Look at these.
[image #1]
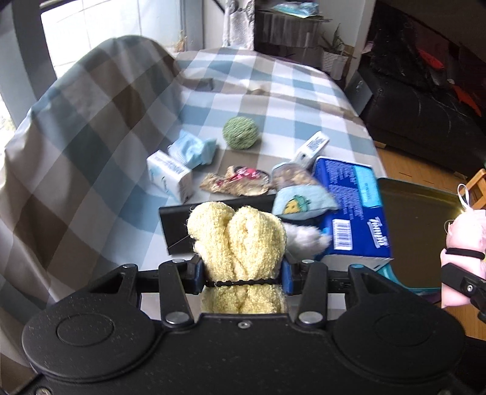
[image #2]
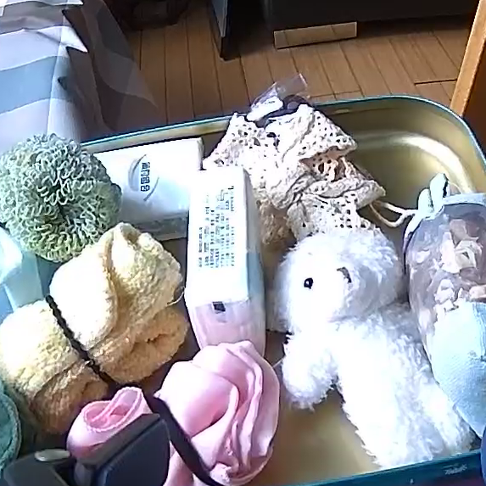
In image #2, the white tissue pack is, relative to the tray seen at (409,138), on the left.
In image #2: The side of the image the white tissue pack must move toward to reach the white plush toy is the right.
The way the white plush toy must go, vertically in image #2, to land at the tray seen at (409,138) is up.
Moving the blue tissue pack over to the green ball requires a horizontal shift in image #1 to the left.
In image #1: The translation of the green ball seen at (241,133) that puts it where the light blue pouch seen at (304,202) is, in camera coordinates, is 7.3 centimeters to the right, 11.5 centimeters down and 12.0 centimeters back.
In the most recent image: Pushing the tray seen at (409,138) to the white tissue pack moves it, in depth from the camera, closer
